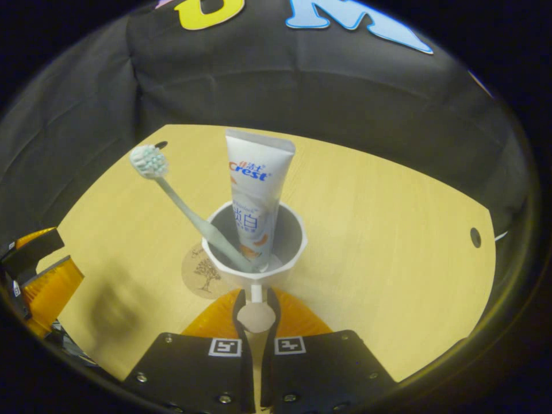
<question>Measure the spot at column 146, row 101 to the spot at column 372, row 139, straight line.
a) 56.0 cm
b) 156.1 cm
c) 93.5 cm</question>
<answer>c) 93.5 cm</answer>
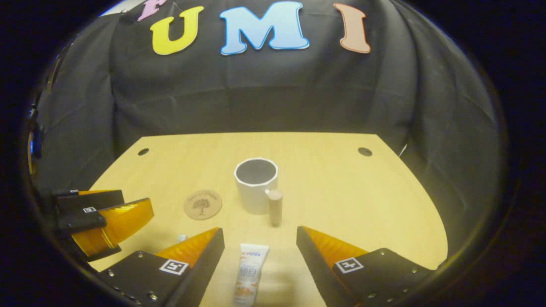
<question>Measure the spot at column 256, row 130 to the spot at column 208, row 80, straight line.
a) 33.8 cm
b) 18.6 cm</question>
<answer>a) 33.8 cm</answer>
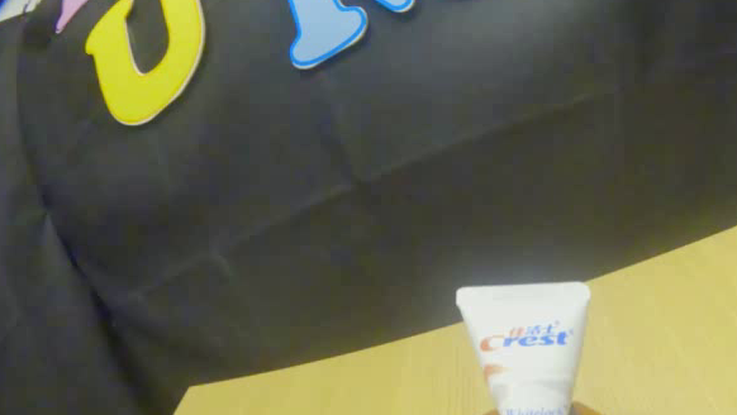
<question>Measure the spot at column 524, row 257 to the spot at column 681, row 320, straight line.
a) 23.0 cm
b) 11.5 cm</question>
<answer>a) 23.0 cm</answer>
